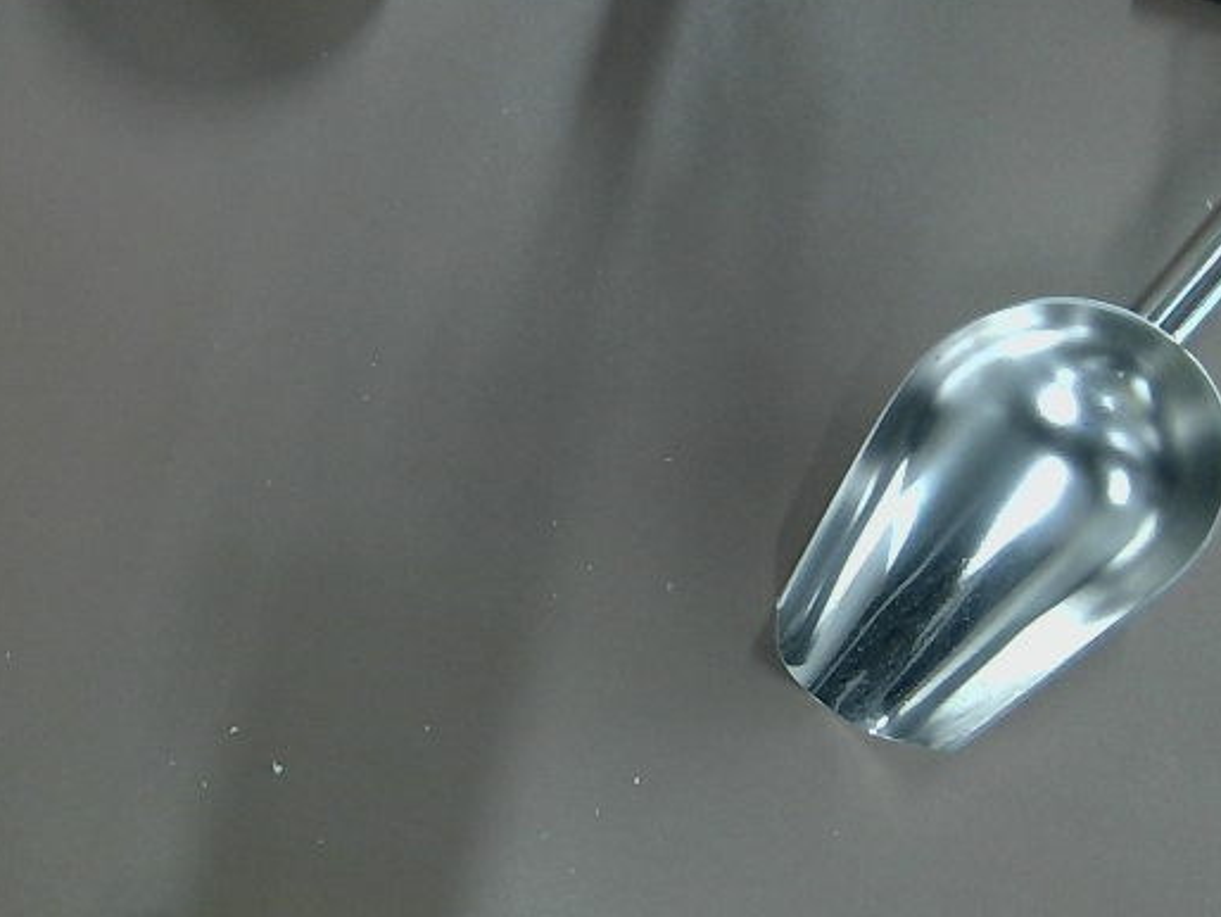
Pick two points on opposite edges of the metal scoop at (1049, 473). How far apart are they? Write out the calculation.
Actual span ≈ 9.7 cm
Edges: (943, 340), (1149, 598)
Apparent span = √((1149 - 943)² + (598 - 340)²) = 330 px
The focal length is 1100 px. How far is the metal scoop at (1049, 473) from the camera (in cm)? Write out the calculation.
Depth = focal length × actual span / apparent span = 1100 × 9.7 / 330 = 32.3 cm
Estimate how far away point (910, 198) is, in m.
0.38
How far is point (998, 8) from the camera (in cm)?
38.4
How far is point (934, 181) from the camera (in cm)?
37.8
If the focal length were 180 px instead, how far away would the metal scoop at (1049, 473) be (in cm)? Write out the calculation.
Depth = focal length × actual span / apparent span = 180 × 9.7 / 330 = 5.3 cm
